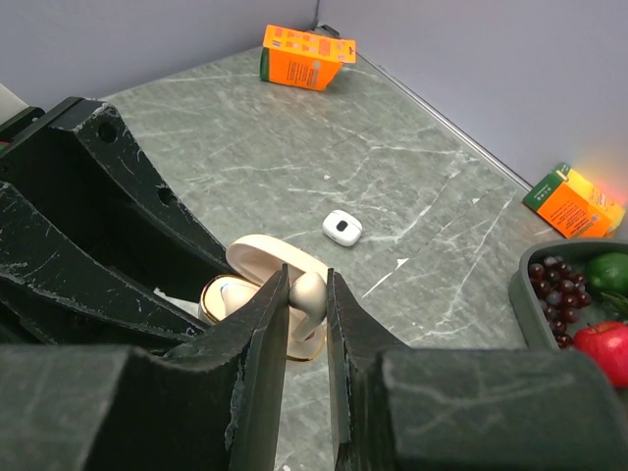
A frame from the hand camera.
> distance camera the beige earbud @ (310, 298)
Report lengths in m. Digits only.
0.138
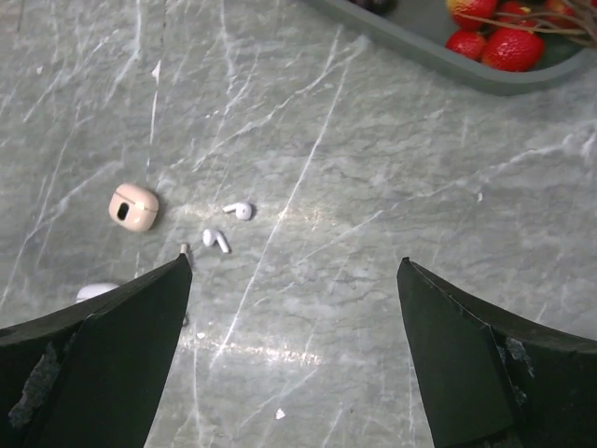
> distance camera the beige case @ (132, 206)
Report lengths in m. Digits only.
0.374
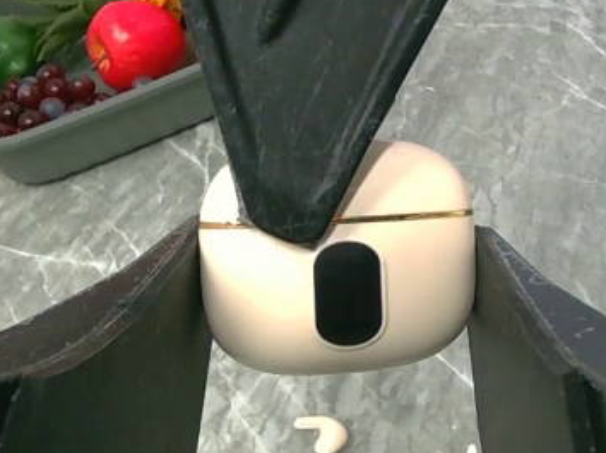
> distance camera the surface at (432, 450)
Report lengths in m. Digits only.
0.348
